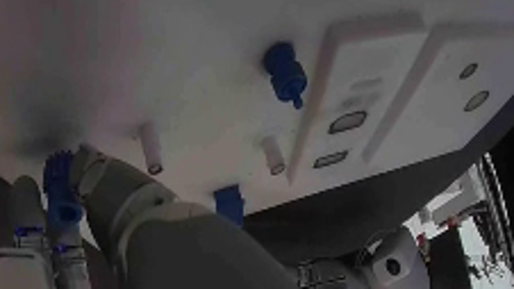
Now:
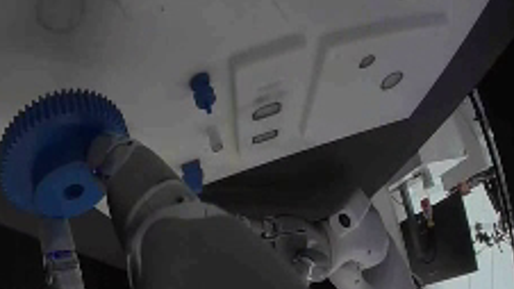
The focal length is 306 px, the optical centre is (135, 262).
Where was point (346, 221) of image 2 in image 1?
[395, 268]
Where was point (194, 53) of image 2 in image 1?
[288, 6]
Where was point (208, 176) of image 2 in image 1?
[248, 206]
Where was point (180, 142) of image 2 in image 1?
[221, 161]
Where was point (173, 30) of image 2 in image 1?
out of view
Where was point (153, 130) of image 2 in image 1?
[195, 134]
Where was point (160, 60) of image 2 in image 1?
[235, 4]
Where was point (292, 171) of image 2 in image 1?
[333, 205]
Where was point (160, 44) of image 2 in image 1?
out of view
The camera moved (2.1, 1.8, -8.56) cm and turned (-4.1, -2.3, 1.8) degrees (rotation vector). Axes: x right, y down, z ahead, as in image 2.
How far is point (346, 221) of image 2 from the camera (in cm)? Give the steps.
In image 1: (395, 268)
Lens distortion: too large to triangulate
Depth: about 34.0 cm
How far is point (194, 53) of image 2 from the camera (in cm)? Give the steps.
In image 1: (288, 6)
Lens distortion: too large to triangulate
Depth: about 16.6 cm
